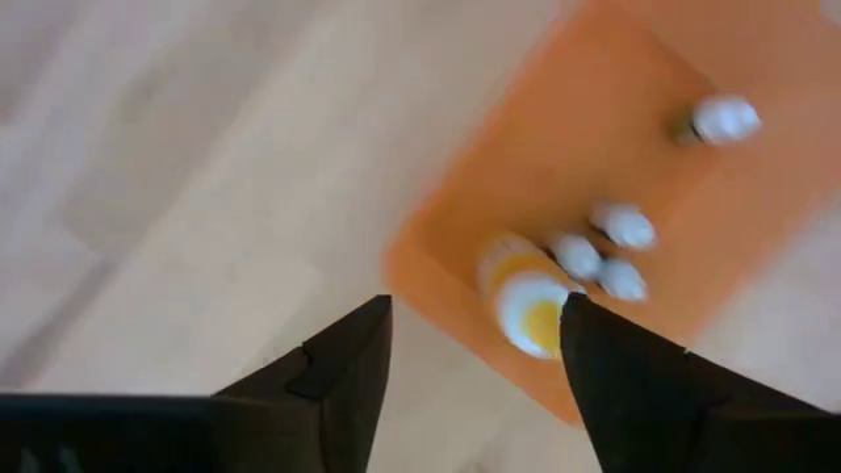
Counting only the direction the gripper points, the orange tray at x=570, y=149 is ahead of the jaw tips by 13.6 centimetres.
Seen from the wrist camera, the orange tray at x=570, y=149 is offset from the fingertips by 6.9 centimetres to the right.
Relative to where the jaws point in the wrist view, the orange tray at x=570, y=149 is 2.4 centimetres up.
